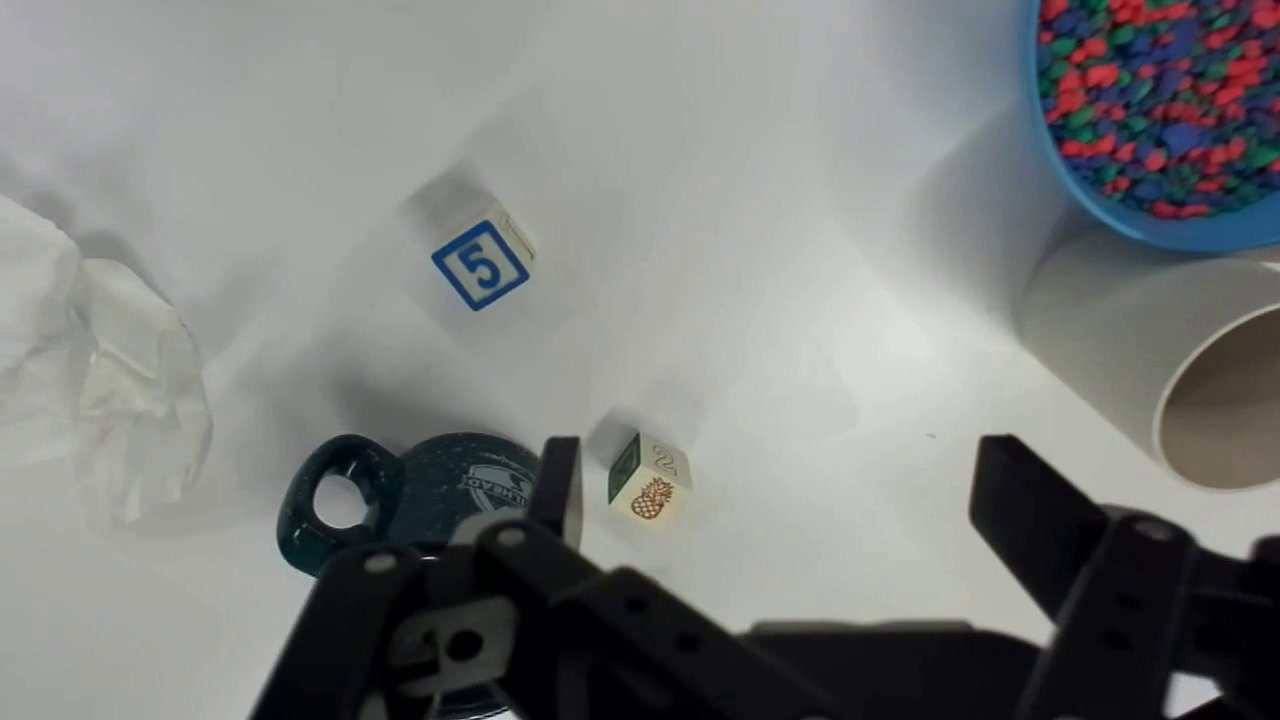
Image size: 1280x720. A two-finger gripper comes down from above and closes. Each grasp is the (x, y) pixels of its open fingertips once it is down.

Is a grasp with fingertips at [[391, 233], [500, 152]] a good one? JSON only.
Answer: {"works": false, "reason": "slips"}

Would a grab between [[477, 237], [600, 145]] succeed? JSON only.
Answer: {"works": false, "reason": "finger_hits_object"}

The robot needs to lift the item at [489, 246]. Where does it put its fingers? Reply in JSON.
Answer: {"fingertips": [[441, 183], [533, 305]]}

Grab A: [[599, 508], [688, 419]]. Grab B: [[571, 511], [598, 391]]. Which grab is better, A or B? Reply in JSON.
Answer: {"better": "A", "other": "slips"}

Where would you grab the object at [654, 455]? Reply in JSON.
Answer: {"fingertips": [[628, 521], [666, 406]]}

